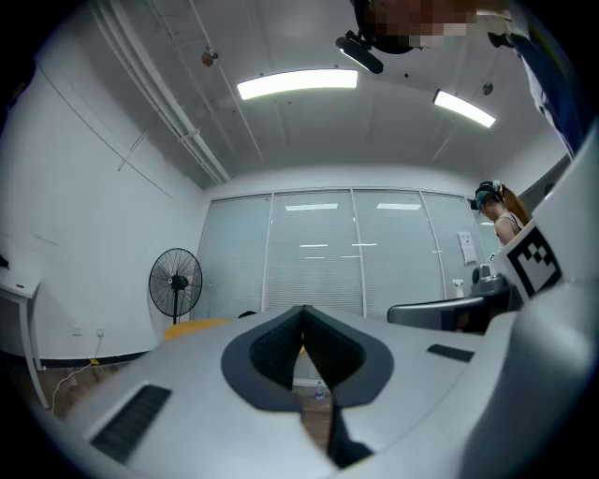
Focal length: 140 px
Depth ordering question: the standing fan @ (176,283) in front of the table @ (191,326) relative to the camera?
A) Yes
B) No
B
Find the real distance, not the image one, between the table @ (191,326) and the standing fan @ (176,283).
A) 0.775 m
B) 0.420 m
A
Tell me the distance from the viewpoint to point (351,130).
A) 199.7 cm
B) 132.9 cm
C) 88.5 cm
A
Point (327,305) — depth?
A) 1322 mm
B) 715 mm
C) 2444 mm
A
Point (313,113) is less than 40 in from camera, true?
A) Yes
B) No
B
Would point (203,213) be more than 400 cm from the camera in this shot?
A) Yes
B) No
B
